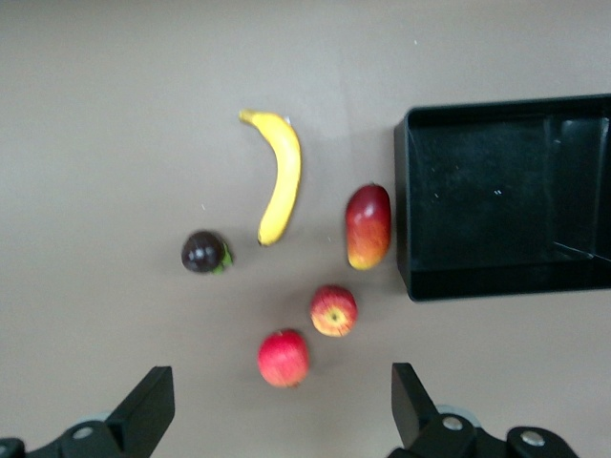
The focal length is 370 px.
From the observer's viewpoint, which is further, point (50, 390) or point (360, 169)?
point (50, 390)

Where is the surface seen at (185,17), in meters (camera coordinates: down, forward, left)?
(-0.293, 0.498, 0.167)

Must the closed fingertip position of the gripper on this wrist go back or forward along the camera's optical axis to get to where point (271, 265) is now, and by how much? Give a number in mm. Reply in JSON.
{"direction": "forward", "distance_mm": 402}

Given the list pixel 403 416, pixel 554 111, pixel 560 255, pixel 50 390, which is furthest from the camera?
pixel 50 390

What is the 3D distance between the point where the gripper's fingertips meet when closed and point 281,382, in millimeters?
401

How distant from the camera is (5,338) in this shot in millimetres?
592

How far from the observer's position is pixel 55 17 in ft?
1.64

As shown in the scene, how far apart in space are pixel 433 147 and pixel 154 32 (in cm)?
42.0

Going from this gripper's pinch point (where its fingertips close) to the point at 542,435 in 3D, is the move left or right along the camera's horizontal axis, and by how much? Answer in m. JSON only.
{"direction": "right", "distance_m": 0.071}

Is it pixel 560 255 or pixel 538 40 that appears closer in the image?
pixel 538 40

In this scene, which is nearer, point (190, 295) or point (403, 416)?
point (403, 416)

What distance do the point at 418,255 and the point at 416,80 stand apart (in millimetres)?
251

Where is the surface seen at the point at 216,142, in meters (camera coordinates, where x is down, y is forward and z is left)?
(-0.130, 0.531, 0.133)

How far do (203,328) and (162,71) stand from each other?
38.7 centimetres

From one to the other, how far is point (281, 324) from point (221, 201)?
0.21 m

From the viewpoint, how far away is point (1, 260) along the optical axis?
567 millimetres

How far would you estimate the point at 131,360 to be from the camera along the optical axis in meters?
0.60

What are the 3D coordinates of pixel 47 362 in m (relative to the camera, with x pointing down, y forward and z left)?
(0.211, 0.601, 0.428)

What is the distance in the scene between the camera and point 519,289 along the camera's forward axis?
0.47 m

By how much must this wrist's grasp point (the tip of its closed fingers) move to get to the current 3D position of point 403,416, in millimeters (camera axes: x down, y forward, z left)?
(3, -33, -44)

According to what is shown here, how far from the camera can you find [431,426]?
4.12 inches

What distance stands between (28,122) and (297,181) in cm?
39.7

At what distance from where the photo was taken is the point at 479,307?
57.9 cm

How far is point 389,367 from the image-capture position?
1.964ft

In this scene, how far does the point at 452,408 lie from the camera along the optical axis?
23.67 inches

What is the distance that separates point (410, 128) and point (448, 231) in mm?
163

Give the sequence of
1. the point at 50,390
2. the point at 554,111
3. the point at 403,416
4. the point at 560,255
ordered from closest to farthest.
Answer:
1. the point at 403,416
2. the point at 554,111
3. the point at 560,255
4. the point at 50,390
